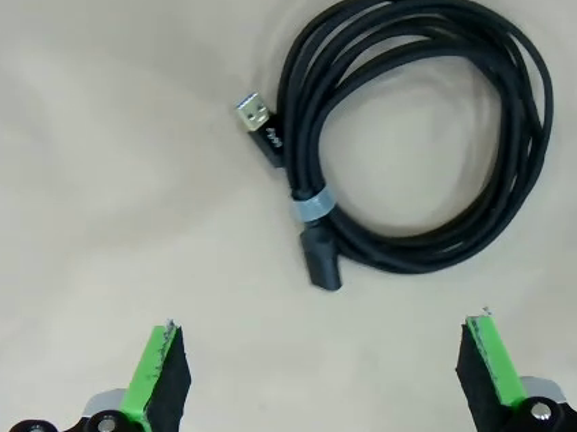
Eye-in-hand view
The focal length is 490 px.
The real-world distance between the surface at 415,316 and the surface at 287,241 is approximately 88 millimetres.
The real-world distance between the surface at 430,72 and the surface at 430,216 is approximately 73 millimetres.
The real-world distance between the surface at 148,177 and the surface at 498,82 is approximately 172 millimetres.
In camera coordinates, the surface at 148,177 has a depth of 226 millimetres.
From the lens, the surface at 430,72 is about 219 millimetres away.
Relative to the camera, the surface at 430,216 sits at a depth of 247 millimetres.
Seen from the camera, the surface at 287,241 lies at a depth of 244 millimetres.
